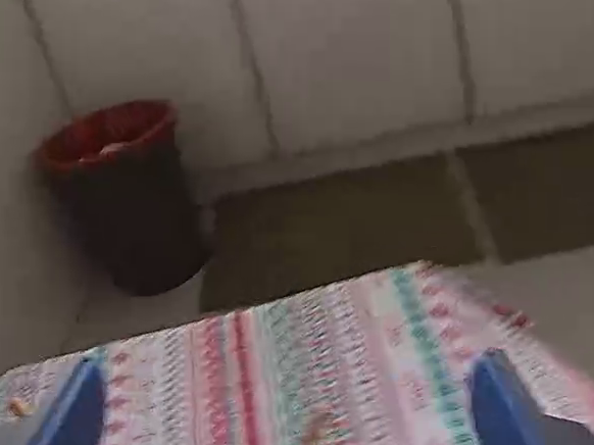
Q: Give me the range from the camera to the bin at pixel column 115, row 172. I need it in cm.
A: Its depth is about 100.3 centimetres.
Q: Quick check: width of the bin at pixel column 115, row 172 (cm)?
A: Probably around 22.5 centimetres.
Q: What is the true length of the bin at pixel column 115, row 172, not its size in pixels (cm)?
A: I'd put the bin at pixel column 115, row 172 at 36.8 centimetres.
